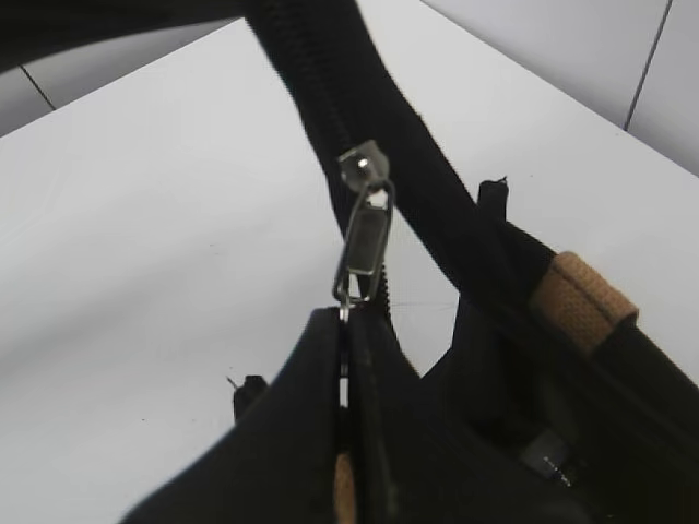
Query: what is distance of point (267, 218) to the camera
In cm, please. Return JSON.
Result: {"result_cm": 41.8}
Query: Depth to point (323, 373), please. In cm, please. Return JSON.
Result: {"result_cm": 8.9}
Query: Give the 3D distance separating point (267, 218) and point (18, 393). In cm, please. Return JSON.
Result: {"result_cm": 20.9}
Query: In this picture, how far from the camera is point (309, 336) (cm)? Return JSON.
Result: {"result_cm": 10.2}
